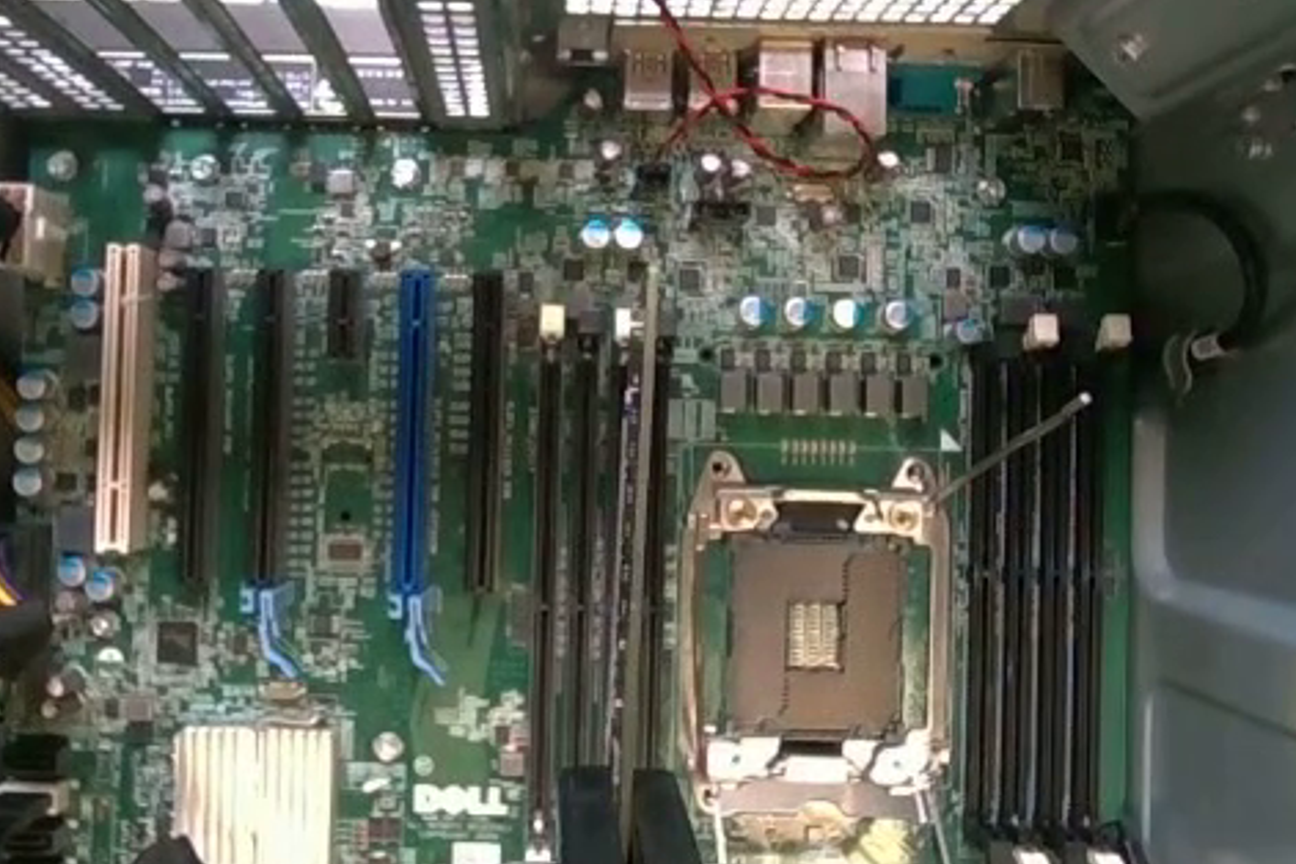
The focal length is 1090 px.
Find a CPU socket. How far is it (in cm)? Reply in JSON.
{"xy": [807, 642], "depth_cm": 31.3}
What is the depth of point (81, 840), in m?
0.311
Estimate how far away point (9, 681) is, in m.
0.285
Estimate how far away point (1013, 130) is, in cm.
31.6
